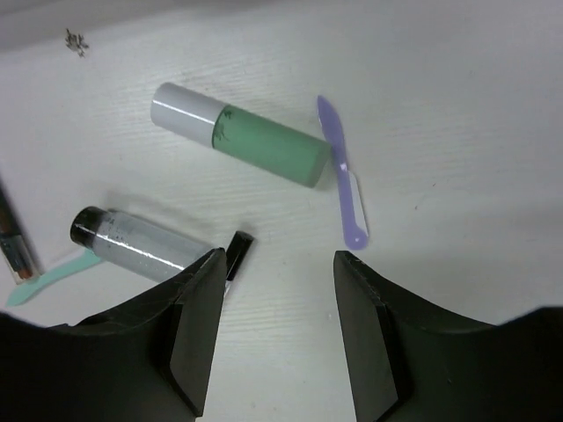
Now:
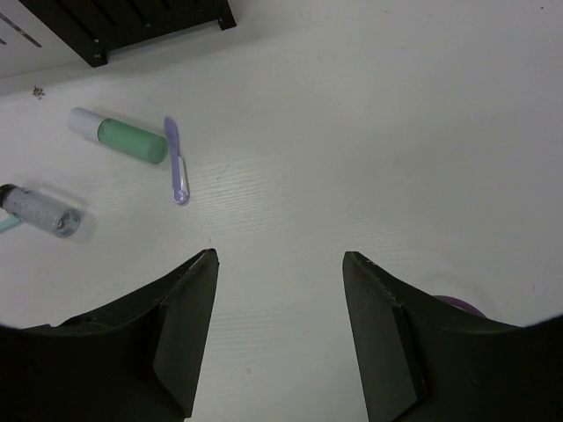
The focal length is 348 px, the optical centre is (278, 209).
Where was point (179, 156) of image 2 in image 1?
[349, 168]
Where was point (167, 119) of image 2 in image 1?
[322, 100]
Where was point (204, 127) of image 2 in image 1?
[389, 116]
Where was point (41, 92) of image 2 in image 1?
[82, 43]
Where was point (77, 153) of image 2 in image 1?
[167, 156]
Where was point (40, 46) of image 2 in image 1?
out of view
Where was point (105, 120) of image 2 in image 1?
[222, 110]
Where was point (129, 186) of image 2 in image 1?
[265, 216]
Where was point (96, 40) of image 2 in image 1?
out of view
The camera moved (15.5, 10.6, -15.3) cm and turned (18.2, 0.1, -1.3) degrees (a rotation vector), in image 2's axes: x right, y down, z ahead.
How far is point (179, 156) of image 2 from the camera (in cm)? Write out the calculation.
In image 1: (349, 168)
Lens distortion: small
With the camera's turn undone = (349, 168) rotated by (-18.2, -0.1, 1.3) degrees = (349, 281)
Shift in x = 349 − 179 = 170 px
Pixels from centre = 349 − 278 = 71 px
Depth = (focal length × move right − pixels from centre × move ahead) / shift = (348 × 15.5 − 71 × (-15.3)) / 170 = (5394 − (-1086.3)) / 170 = 6480.3 / 170 = 38.1 cm
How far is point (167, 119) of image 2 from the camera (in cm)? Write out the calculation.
In image 1: (322, 100)
Lens distortion: small
With the camera's turn undone = (322, 100) rotated by (-18.2, -0.1, 1.3) degrees = (321, 215)
Shift in x = 321 − 167 = 154 px
Pixels from centre = 321 − 278 = 43 px
Depth = (focal length × move right − pixels from centre × move ahead) / shift = (348 × 15.5 − 43 × (-15.3)) / 154 = (5394 − (-657.9)) / 154 = 6051.9 / 154 = 39.3 cm
